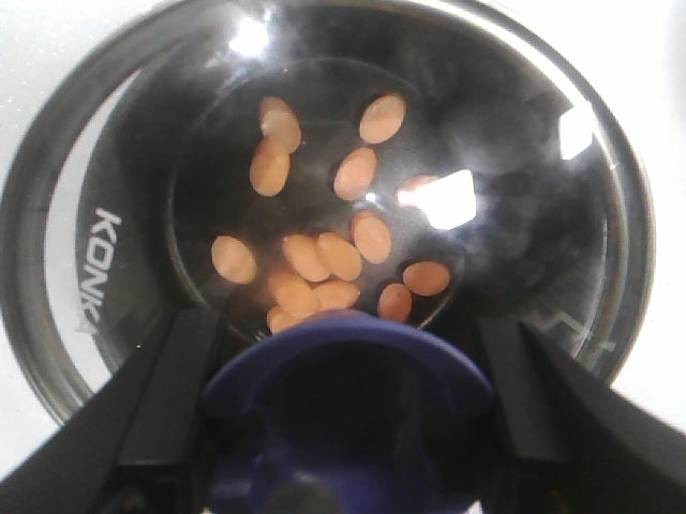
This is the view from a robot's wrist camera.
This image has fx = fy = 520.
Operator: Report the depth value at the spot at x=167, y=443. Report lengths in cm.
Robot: 7.6 centimeters.
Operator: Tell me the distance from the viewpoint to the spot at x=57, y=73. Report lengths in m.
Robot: 0.226 meters.
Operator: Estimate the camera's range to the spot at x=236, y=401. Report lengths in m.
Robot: 0.090 meters.
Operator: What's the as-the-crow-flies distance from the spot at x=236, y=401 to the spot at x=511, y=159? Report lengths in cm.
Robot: 18.1 centimeters.
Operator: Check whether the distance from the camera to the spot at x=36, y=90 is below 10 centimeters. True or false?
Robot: False.
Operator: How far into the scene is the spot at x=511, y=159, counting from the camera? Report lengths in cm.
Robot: 23.2 centimeters.
